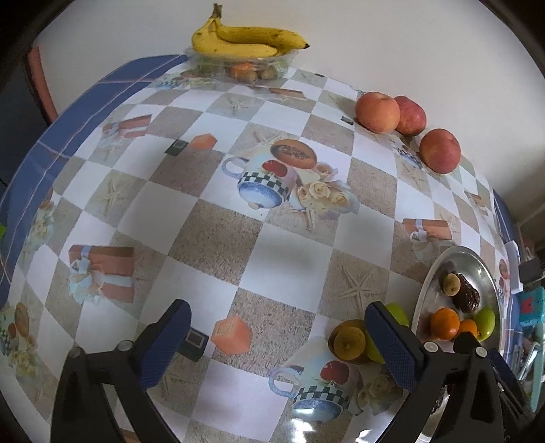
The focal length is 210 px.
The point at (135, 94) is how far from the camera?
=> 23.7 centimeters, roughly.
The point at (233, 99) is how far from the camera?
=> 24.0 centimeters, roughly.
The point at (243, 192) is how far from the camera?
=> 18.9 centimeters, roughly.
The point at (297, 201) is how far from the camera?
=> 19.4 centimeters, roughly.
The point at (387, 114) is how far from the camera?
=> 22.3 centimeters, roughly.
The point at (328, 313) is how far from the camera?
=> 15.8 centimeters, roughly.
